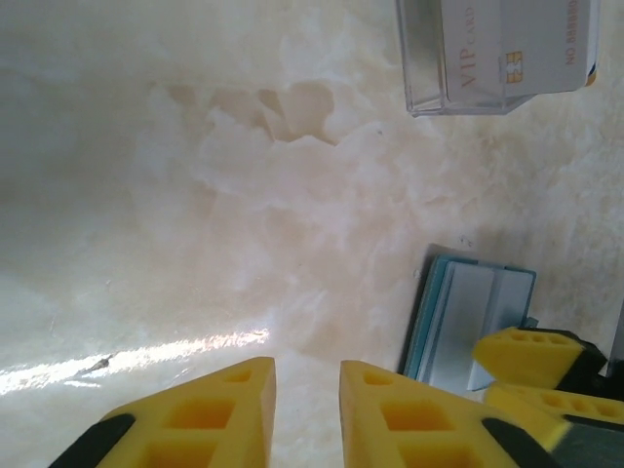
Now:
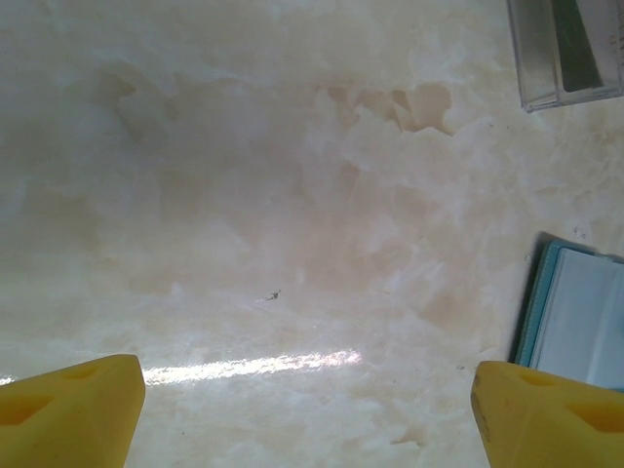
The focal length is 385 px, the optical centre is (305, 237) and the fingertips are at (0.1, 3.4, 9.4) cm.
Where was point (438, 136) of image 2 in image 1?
[318, 145]
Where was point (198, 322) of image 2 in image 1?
out of view
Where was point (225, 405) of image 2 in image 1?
out of view
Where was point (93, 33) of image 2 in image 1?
out of view
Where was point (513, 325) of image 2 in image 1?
[401, 342]
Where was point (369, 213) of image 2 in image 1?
[232, 246]
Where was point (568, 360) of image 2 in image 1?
[451, 371]
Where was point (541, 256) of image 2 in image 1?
[429, 272]
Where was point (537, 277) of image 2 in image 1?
[425, 292]
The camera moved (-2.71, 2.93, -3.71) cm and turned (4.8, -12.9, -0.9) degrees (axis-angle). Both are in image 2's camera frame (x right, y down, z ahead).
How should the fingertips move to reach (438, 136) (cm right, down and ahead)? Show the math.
Match in image 1: (318, 145)
Lens distortion: small
With the camera's turn undone = (318, 145) rotated by (-4.8, 12.9, 0.9) degrees = (407, 177)
Parallax in y = 177 - 136 = 41 px
Pixels from centre = 177 - 237 = -60 px
Depth = (focal length * move down - pixels from centre * move ahead) / parallax = (385 * 2.93 - (-60) * (-3.71)) / 41 = (1128.05 - 222.6) / 41 = 905.45 / 41 = 22.1 cm
Right of the camera = (x - centre x) * depth / focal length = (438 - 305) * 22.1 / 385 = 7.6 cm
Down from the camera = (y - centre y) * depth / focal length = (136 - 237) * 22.1 / 385 = -5.8 cm
From the fingertips = (right, down, depth) - fingertips = (7.6, -5.8, 22.1) - (0.1, 3.4, 9.4) = (7.5, -9.2, 12.7) cm
Between the fingers? no
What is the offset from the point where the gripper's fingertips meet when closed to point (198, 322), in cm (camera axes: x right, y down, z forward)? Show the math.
Match in image 1: out of view, so can't triangulate
Depth by eye: about 17.1 cm
Right of the camera = (x - centre x) * depth / focal length = (198 - 305) * 17.1 / 385 = -4.8 cm
Down from the camera = (y - centre y) * depth / focal length = (322 - 237) * 17.1 / 385 = 3.8 cm
From the fingertips = (right, down, depth) - fingertips = (-4.8, 3.8, 17.1) - (0.1, 3.4, 9.4) = (-4.9, 0.4, 7.7) cm
Between the fingers? no
